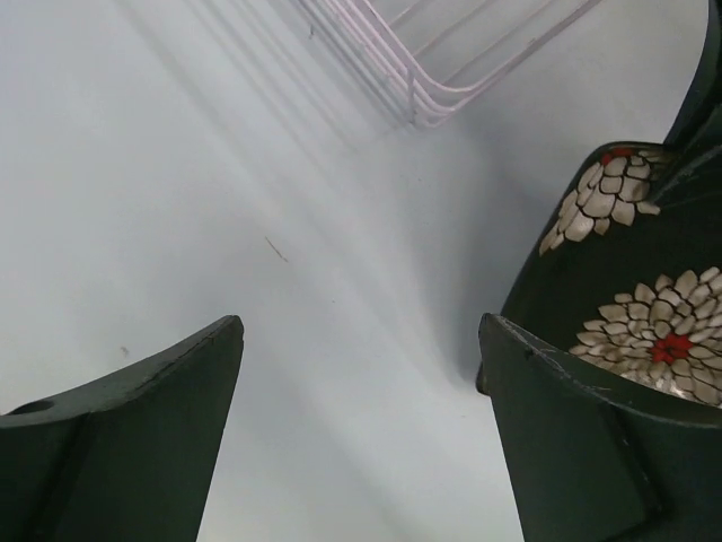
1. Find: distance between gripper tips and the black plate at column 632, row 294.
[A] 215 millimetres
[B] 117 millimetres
A
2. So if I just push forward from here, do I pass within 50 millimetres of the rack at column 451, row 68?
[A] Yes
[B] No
B
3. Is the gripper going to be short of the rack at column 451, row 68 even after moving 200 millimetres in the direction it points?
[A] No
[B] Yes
B
